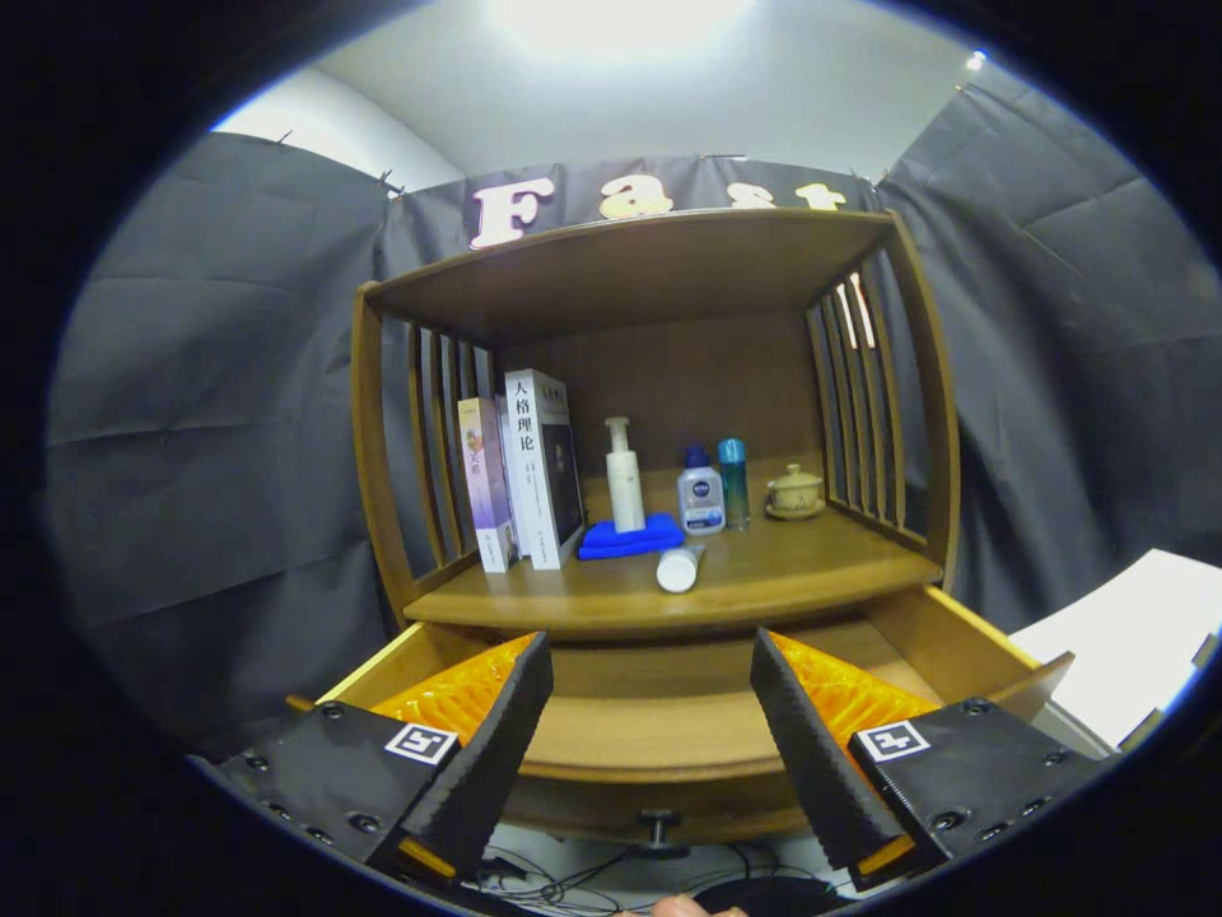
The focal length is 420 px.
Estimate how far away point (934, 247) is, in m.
0.94
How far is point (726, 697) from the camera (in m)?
0.34
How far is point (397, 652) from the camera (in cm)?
29.1
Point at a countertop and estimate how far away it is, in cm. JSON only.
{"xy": [801, 567], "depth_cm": 39.6}
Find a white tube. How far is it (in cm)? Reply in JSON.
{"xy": [677, 569], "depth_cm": 37.6}
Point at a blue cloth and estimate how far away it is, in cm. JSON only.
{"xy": [629, 539], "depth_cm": 51.8}
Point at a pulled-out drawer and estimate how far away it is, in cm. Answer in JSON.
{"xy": [648, 732], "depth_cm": 29.7}
